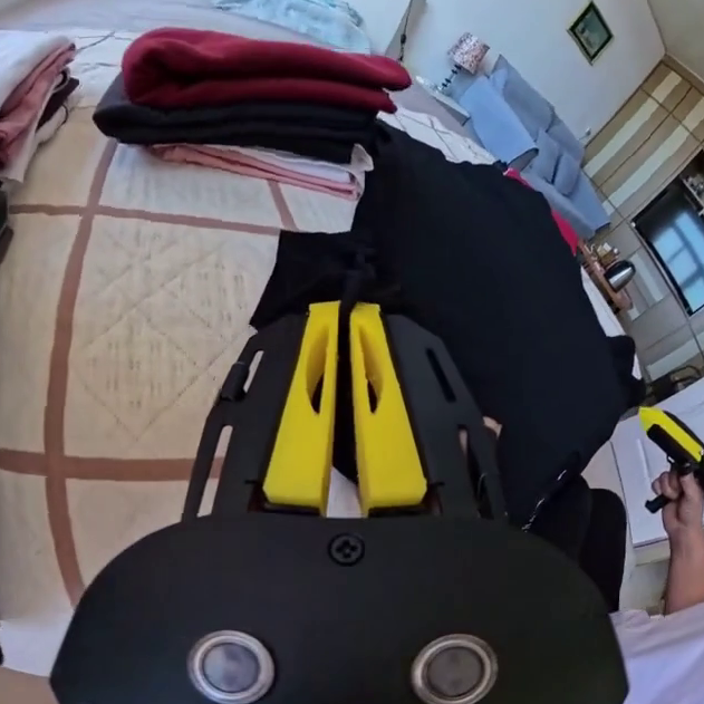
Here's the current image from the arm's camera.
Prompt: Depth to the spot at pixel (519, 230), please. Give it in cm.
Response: About 59.6 centimetres.

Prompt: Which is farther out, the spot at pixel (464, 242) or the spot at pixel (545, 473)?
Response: The spot at pixel (464, 242) is farther.

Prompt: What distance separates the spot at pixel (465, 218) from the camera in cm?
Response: The depth is 49.9 centimetres.

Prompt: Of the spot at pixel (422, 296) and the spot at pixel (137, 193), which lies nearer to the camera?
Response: That would be the spot at pixel (137, 193).

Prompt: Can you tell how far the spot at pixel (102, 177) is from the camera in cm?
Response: 20.2 centimetres from the camera.

